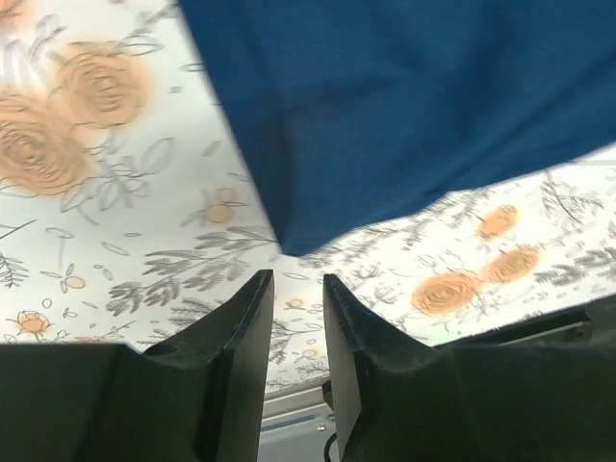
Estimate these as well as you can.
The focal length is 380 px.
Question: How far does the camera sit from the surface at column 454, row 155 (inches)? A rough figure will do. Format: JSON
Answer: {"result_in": 6}

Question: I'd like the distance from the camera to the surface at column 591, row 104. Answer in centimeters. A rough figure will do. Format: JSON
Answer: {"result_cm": 14}

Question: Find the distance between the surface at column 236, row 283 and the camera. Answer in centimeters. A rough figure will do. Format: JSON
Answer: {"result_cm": 21}

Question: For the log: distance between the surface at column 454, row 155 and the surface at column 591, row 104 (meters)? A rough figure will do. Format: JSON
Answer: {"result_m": 0.05}

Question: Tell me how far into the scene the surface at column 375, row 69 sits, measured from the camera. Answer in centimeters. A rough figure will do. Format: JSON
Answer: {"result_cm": 13}

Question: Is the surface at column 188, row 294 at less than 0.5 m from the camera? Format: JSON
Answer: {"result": true}

